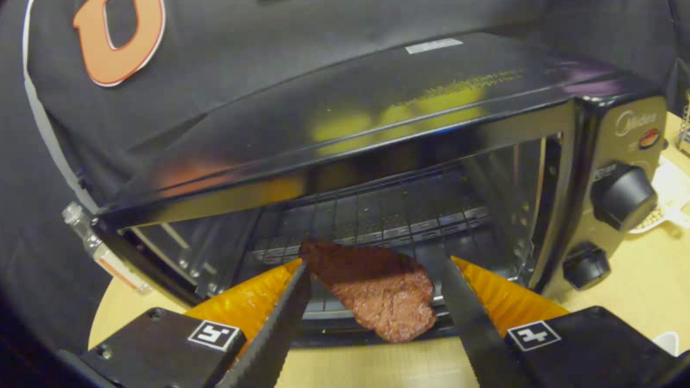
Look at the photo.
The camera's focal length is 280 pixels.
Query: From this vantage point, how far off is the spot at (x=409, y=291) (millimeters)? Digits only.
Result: 165
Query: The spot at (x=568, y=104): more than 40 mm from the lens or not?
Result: Yes
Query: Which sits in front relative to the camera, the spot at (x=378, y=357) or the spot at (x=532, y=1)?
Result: spot at (x=378, y=357)
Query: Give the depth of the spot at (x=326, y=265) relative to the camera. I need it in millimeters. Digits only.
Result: 208
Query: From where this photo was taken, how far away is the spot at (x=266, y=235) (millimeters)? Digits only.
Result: 298
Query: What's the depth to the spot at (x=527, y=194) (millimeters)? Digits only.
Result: 136
